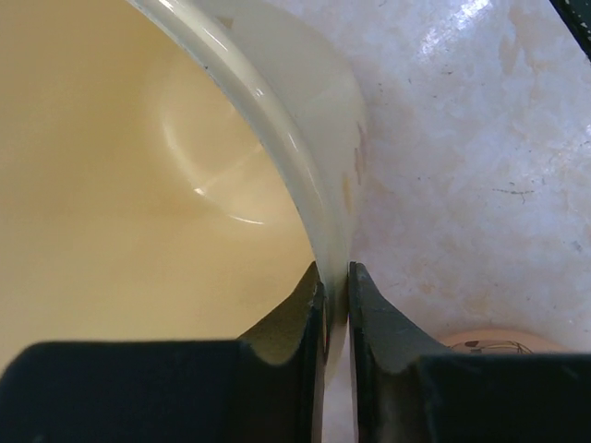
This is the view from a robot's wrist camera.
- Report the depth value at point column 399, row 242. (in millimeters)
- 374 millimeters or so.
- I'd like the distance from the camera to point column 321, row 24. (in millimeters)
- 365 millimeters, roughly.
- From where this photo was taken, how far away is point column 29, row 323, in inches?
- The camera is 9.7 inches from point column 29, row 323.
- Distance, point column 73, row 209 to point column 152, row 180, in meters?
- They're about 0.052 meters apart.
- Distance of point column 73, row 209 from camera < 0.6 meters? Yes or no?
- Yes
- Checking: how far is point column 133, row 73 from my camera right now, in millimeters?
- 246 millimeters, roughly.
